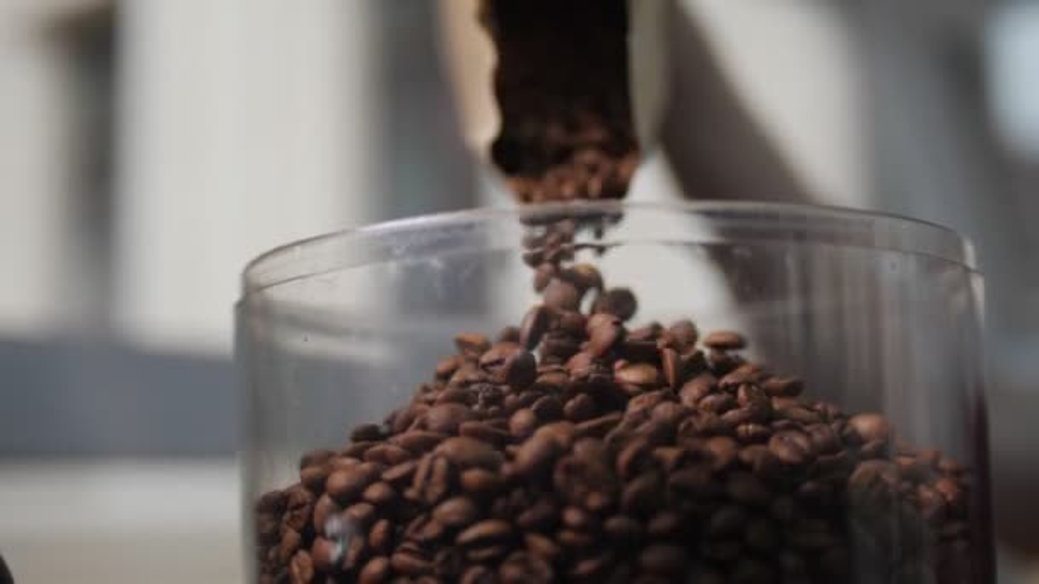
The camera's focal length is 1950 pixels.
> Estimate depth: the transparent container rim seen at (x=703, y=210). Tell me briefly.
I'd say 37.6 centimeters.
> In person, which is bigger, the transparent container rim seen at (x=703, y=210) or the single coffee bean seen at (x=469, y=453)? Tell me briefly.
In real life, the transparent container rim.
